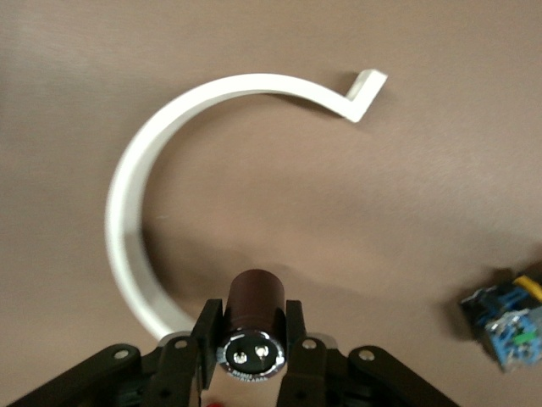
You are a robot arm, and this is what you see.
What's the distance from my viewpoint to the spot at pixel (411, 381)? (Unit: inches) 3.8 in
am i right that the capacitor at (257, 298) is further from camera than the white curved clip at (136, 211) no
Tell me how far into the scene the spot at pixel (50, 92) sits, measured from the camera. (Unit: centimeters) 17.1 cm
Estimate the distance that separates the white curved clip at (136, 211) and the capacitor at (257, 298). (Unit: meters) 0.080 m
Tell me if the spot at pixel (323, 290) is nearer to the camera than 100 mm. no
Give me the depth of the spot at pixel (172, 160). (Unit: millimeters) 179 mm
